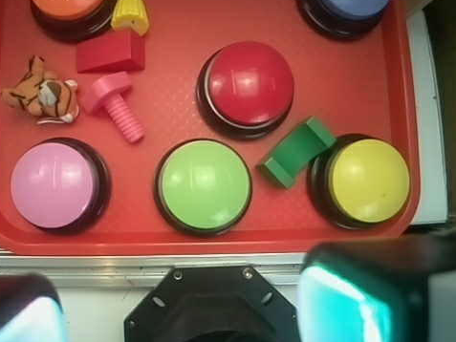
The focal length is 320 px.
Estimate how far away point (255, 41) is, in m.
0.296
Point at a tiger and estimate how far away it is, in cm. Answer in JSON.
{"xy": [39, 91], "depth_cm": 25.9}
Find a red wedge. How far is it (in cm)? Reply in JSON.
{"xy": [112, 53], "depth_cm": 27.7}
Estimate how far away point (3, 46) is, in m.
0.293
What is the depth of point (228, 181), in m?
0.255
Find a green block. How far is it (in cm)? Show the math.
Position in the image: (294, 152)
Edges: (270, 179), (323, 126)
Size in the image = sqrt((323 - 270)^2 + (179 - 126)^2) = 75 px
Actual size ≈ 6.6 cm
Depth = focal length * actual size / size in the image = 320 * 6.6 / 75 = 28.2 cm
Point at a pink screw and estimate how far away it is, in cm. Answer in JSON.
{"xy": [116, 106], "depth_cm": 26.8}
